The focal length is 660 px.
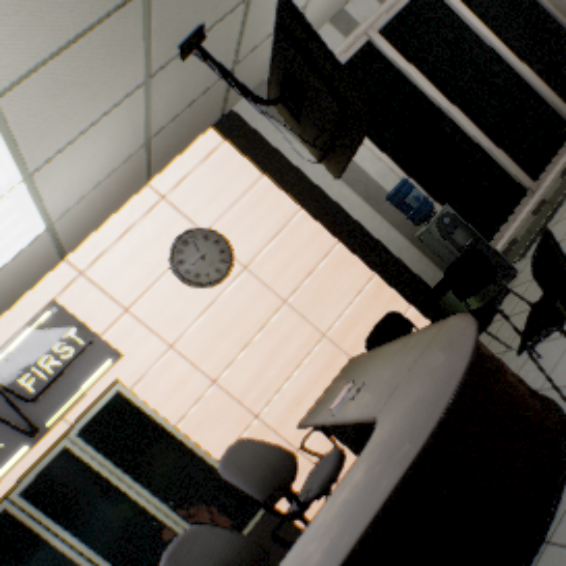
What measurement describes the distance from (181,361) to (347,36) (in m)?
3.95

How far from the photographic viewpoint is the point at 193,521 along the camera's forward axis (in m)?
5.50

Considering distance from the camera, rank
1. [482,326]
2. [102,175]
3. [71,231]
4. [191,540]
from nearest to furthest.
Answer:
[191,540] < [482,326] < [102,175] < [71,231]

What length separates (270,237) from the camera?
6.70m

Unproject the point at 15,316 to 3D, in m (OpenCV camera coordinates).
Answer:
(-2.17, 0.28, 6.17)

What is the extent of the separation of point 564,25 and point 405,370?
633 centimetres

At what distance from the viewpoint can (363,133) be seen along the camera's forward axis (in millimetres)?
4041

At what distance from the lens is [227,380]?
6.33m

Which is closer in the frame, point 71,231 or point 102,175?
point 102,175

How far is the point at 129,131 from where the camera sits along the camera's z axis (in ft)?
16.9

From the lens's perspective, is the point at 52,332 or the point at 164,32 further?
the point at 52,332

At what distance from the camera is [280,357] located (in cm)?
646

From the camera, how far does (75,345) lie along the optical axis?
6.14 m

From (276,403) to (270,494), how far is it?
5.17 feet

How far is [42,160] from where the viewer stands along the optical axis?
4.39 metres

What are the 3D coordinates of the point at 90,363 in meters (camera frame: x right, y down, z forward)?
(-1.57, 0.69, 6.12)

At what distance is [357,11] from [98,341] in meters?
4.49

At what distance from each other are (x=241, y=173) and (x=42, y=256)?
2.01 m

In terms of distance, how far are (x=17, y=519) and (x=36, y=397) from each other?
1.00m

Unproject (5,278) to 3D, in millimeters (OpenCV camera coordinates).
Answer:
(-1995, -29, 5473)

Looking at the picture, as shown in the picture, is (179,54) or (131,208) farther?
(131,208)

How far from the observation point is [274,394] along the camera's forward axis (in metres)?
6.37

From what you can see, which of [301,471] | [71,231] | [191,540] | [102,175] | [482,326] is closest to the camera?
[191,540]
